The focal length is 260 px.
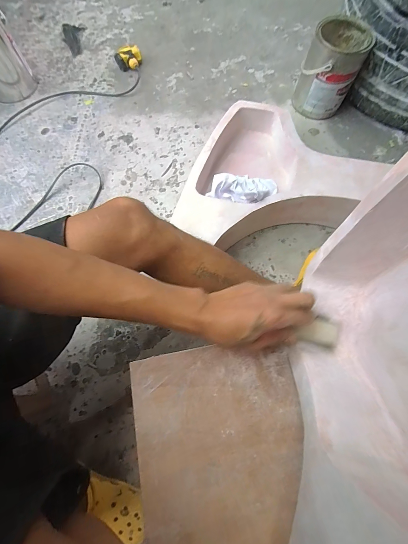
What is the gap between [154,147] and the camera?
0.848 metres

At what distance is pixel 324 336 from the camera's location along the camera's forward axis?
35.5cm

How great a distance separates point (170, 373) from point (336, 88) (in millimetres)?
928

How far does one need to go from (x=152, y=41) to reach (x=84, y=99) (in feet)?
1.280

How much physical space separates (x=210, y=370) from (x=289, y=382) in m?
0.115

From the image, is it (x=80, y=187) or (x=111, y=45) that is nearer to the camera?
(x=80, y=187)

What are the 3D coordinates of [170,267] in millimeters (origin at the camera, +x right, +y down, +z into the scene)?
(-56, -7, 439)

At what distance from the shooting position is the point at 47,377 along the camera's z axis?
0.626 meters

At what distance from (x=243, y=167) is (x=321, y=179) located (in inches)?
8.83

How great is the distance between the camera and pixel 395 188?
220 millimetres

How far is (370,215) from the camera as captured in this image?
25.6cm

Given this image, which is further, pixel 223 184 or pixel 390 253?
pixel 223 184

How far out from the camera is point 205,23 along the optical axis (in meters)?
1.077

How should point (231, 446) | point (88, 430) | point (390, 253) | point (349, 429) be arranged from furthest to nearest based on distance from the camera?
point (88, 430) → point (231, 446) → point (390, 253) → point (349, 429)

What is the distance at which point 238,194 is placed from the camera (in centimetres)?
65.2

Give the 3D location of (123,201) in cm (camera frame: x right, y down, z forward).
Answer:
(-12.2, -10.8, 39.8)

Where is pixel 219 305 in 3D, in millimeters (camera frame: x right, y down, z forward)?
(18, 40, 319)

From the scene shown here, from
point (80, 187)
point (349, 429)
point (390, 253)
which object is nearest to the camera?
point (349, 429)

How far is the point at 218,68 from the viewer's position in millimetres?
986

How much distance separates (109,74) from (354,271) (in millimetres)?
1105

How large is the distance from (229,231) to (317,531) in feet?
1.686

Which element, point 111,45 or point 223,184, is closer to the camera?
point 223,184

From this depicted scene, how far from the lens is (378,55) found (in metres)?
0.750
